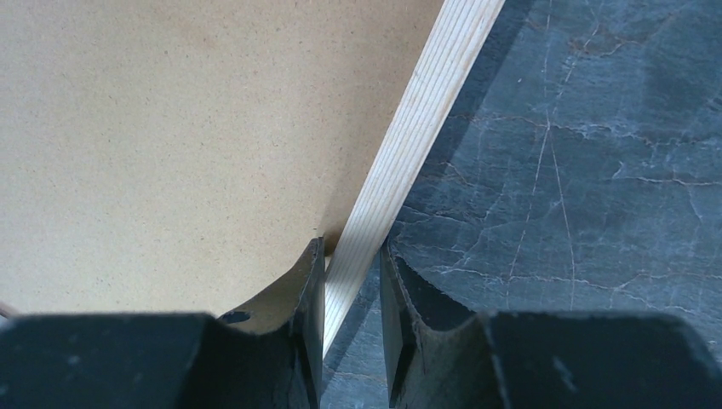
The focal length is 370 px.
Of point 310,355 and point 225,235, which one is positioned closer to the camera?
point 310,355

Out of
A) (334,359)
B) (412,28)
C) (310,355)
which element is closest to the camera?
(310,355)

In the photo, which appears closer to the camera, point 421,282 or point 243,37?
point 421,282

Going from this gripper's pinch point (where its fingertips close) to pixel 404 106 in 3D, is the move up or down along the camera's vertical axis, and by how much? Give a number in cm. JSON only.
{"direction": "up", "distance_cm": 5.0}

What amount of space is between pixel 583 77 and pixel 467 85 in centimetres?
3.6

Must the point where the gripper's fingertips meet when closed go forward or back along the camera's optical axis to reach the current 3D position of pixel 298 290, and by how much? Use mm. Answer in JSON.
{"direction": "back", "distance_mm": 58}

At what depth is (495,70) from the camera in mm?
122

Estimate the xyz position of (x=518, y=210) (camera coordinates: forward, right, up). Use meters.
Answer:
(0.136, 0.059, -0.002)

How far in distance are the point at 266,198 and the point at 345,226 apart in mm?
36

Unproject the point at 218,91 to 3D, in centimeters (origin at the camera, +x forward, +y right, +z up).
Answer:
(14.3, -5.5, 4.5)

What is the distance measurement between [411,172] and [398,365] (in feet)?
0.22

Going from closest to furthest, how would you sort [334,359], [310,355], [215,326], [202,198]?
[215,326]
[310,355]
[202,198]
[334,359]

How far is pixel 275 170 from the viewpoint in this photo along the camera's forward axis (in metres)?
0.15

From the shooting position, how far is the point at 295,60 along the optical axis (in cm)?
13.1

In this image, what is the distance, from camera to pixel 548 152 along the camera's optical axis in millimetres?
127

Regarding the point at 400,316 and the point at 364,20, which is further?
the point at 364,20

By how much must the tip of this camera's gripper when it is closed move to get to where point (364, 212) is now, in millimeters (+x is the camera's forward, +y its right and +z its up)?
(-10, 4, 14)

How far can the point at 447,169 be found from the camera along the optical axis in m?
0.14

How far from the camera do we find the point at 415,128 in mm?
126

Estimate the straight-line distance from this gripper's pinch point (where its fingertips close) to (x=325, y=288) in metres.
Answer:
0.02

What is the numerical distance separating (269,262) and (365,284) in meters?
0.04

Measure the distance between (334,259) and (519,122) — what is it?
8.5 centimetres

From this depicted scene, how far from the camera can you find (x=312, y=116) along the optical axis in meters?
0.14

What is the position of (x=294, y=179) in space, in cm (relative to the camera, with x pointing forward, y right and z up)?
(14.6, -2.6, 1.1)

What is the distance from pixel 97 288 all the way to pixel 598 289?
0.807 feet

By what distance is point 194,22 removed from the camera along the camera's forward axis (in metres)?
0.14

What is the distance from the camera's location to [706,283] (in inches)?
5.00
